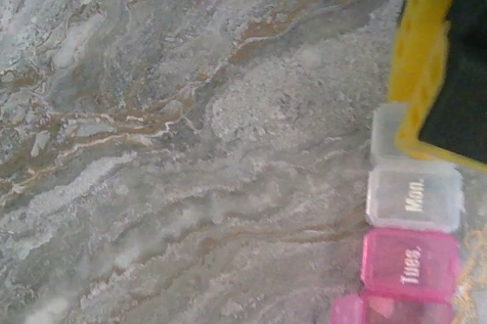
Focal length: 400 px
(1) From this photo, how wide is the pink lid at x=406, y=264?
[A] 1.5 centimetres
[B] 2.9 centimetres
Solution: B
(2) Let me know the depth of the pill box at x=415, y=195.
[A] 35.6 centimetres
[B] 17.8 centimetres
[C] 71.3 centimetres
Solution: B
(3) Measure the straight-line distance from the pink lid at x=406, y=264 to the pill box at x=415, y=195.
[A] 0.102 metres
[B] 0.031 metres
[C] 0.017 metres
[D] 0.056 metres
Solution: B
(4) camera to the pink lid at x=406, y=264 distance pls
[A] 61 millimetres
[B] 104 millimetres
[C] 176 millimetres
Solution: C
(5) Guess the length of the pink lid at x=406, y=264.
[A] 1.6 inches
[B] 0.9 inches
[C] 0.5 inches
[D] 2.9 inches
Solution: A
